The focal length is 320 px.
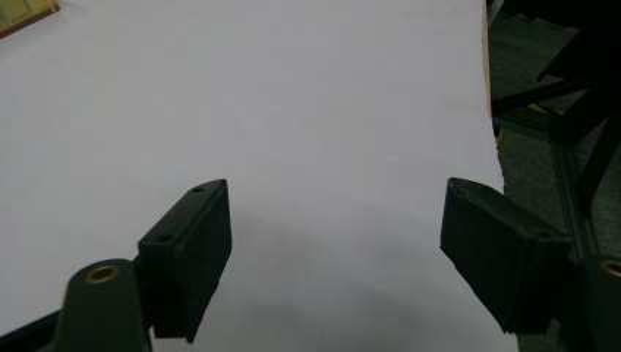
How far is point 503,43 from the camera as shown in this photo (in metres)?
1.61

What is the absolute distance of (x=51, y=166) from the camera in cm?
13.8

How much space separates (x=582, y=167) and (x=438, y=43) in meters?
1.15

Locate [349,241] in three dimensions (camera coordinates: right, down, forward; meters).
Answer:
(0.017, 0.028, 0.137)

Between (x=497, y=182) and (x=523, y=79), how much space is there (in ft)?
5.21

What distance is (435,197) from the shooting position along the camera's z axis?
0.515ft

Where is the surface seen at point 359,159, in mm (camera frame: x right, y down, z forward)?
(26, -9, 165)

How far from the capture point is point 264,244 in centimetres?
13.1

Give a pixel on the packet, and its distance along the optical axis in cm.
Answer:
[21, 16], 19.1 cm

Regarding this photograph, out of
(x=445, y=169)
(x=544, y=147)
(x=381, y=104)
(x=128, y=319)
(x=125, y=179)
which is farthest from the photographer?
(x=544, y=147)

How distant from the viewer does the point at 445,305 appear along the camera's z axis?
127 millimetres

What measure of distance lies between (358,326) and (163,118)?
0.13m

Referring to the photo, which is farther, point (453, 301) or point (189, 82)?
point (189, 82)

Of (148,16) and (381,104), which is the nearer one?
(381,104)

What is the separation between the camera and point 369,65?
0.22 m

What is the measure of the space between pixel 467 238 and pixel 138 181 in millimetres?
131

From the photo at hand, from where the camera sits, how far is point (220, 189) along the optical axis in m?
0.09

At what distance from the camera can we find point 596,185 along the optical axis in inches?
37.77
